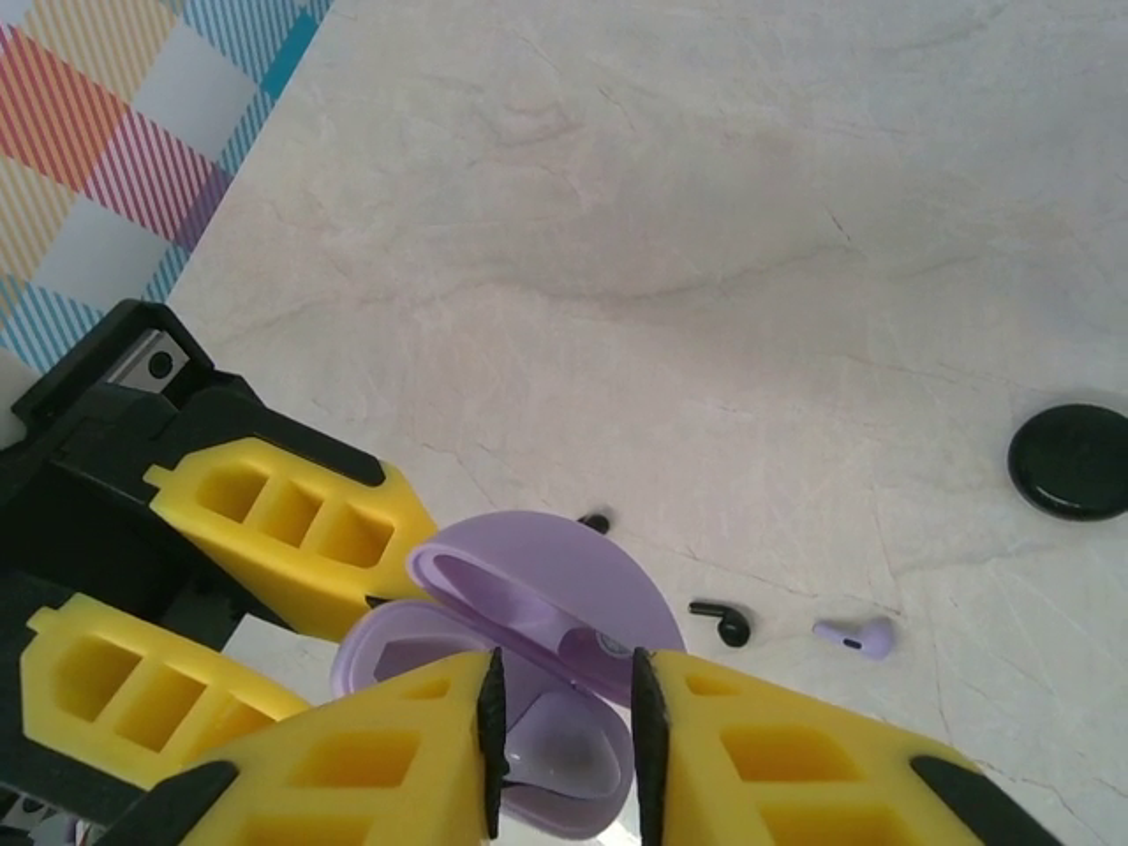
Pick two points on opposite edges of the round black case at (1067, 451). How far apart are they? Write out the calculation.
Physical size ~ 4.8 cm
Opposite edges: (1067, 404), (1067, 519)
Apparent size = 519 - 404 = 115 px
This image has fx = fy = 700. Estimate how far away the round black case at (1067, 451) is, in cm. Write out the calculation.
Depth = focal length * physical size / apparent size = 700 * 4.8 / 115 = 29.2 cm
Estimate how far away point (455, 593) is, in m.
0.11
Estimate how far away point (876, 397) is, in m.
0.34
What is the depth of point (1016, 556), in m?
0.30
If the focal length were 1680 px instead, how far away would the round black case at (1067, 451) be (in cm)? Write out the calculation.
Depth = focal length * physical size / apparent size = 1680 * 4.8 / 115 = 70.1 cm
